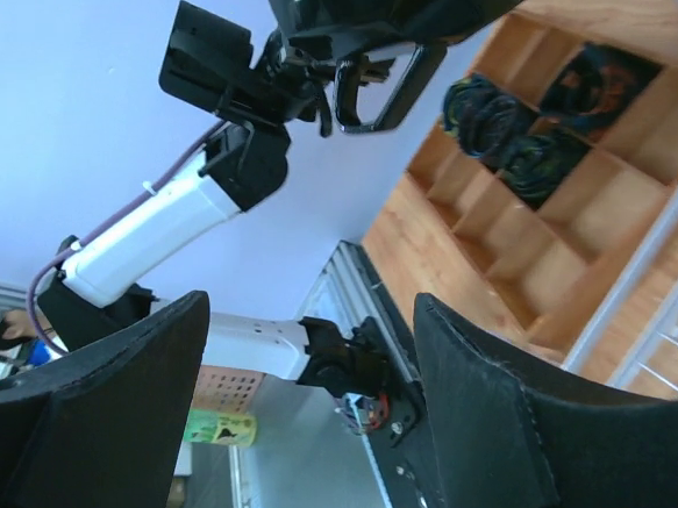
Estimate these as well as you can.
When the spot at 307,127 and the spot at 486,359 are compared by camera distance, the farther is the spot at 307,127.
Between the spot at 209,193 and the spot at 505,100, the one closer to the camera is the spot at 209,193.
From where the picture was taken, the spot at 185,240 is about 435 mm away.
